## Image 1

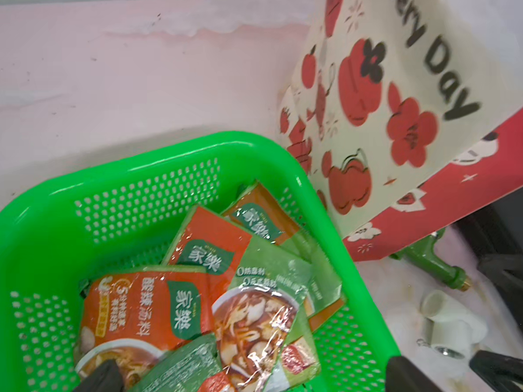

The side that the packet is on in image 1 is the left.
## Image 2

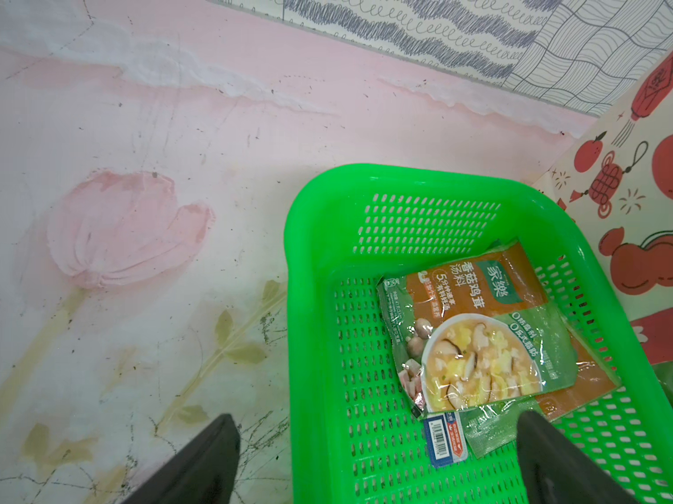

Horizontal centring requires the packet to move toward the left.
